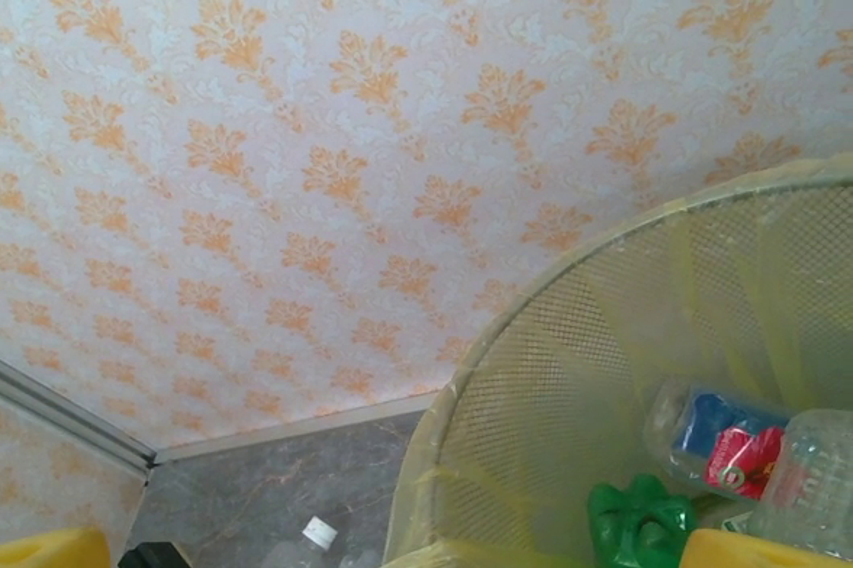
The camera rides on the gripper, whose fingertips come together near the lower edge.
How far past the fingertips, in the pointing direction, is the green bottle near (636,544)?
16.8cm
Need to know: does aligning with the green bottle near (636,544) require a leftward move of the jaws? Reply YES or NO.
NO
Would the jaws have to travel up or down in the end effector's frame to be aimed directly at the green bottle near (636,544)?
down
